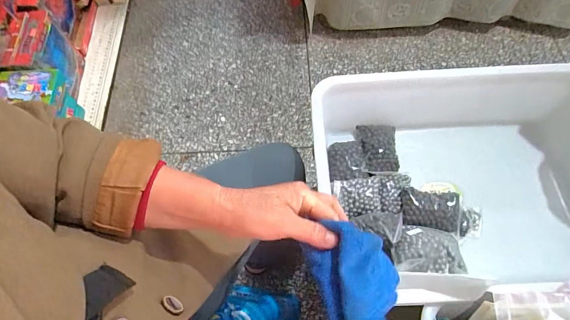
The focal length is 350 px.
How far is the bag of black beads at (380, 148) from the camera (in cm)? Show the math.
Endpoints: (377, 125), (377, 172)
Physical size ≈ 8.5 cm
Size in the image = 172 − 125 = 47 px
Depth = focal length × physical size / size in the image = 350 × 8.5 / 47 = 63.3 cm
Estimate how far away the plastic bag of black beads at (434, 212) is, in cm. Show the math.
Endpoints: (401, 205), (459, 213)
Physical size ≈ 9.5 cm
Size in the image = √((459 − 401)² + (213 − 205)²) = 59 px
Depth = focal length × physical size / size in the image = 350 × 9.5 / 59 = 56.4 cm
